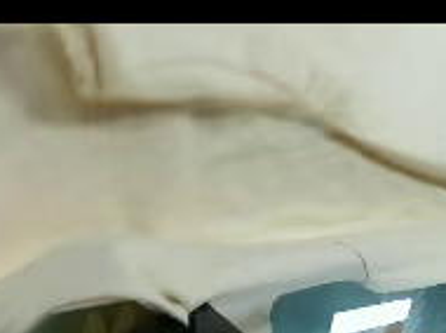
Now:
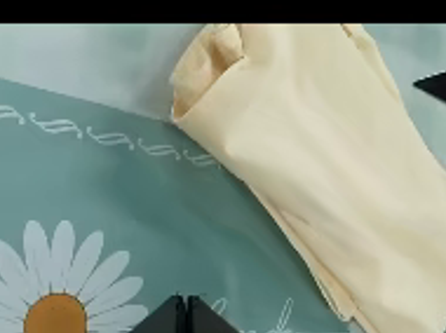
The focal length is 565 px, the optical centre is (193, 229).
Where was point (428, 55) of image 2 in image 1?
out of view
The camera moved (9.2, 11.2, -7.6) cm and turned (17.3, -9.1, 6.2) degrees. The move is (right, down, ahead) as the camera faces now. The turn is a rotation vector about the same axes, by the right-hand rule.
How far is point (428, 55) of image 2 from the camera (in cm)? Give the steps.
Match in image 1: out of view, so can't triangulate
Depth by eye ≈ 52.3 cm
